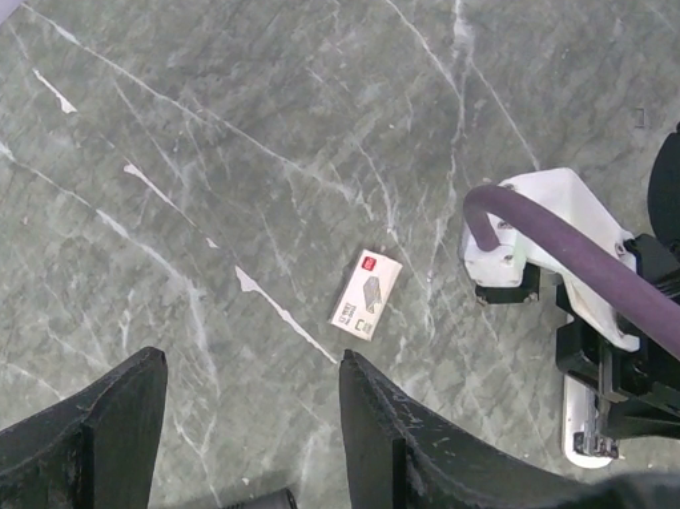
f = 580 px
[request] Do you know how far the fingertips are from the small white staple box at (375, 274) in inches?
[reply] 9.4
